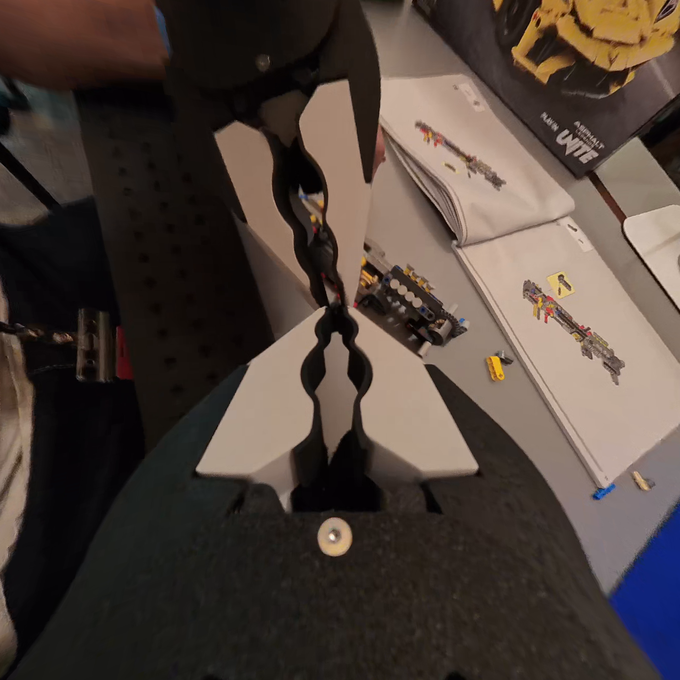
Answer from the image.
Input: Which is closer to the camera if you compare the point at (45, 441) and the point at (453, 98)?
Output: the point at (45, 441)
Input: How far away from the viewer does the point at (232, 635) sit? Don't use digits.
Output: four centimetres
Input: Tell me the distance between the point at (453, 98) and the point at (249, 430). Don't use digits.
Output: fifty-two centimetres
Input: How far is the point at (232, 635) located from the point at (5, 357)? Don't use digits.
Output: twenty-nine centimetres
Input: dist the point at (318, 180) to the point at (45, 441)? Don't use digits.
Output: twenty-seven centimetres
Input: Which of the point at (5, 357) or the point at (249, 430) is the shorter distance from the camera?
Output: the point at (249, 430)
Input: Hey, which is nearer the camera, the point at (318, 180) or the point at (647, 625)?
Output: the point at (318, 180)
